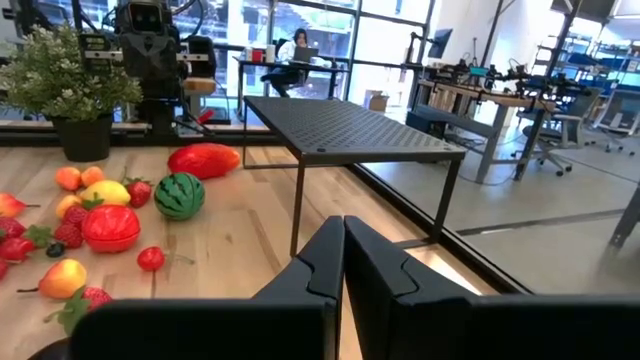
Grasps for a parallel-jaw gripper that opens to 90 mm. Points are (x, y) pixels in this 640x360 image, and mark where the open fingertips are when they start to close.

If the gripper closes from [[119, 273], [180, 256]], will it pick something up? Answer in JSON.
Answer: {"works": true}

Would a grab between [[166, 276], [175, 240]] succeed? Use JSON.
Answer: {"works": false, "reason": "slips"}

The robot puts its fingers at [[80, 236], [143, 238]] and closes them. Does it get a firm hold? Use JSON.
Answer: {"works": true}

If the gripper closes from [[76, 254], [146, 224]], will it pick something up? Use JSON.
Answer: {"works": true}

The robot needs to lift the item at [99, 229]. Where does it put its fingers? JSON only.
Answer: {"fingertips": [[70, 244], [150, 230]]}

